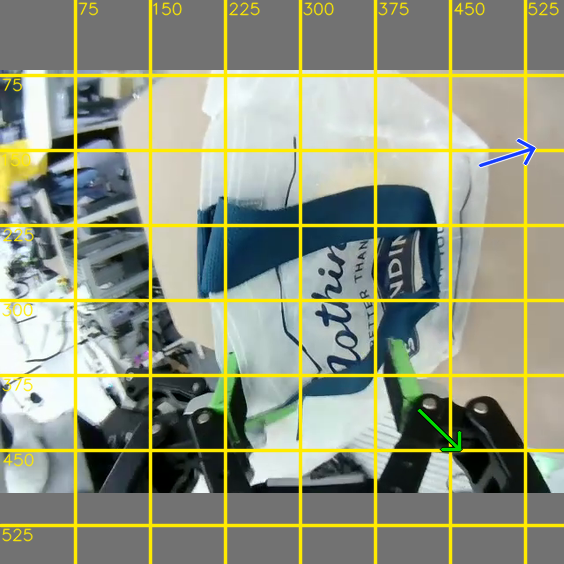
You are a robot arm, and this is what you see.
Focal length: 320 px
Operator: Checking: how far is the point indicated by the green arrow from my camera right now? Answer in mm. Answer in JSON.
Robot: {"result_mm": 88}
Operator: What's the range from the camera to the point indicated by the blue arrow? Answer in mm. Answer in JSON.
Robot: {"result_mm": 220}
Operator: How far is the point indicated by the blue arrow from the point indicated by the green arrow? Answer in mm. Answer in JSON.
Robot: {"result_mm": 290}
